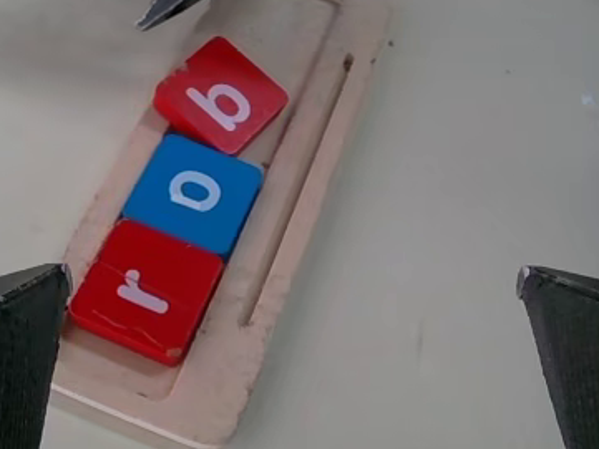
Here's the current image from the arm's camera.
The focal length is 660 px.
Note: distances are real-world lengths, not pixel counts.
What's the length of the vector from the spot at (183, 300) to the spot at (206, 448)? 1.4 inches
What's the length of the vector from the spot at (465, 178) to the spot at (43, 20)? 5.6 inches
What's the length of the vector from the spot at (70, 73) to the spot at (340, 362)? 4.6 inches
Between the spot at (183, 300) and the spot at (465, 178), which is at greater depth? the spot at (465, 178)
What depth does the camera see the spot at (340, 362) at? 6.6 inches
Along the viewing direction, how far away is the spot at (70, 73)? 7.7 inches
Out of the spot at (206, 448) and the spot at (312, 267), which is closer in? the spot at (206, 448)
Tell me the distance from the viewpoint to the spot at (43, 20). 8.0 inches
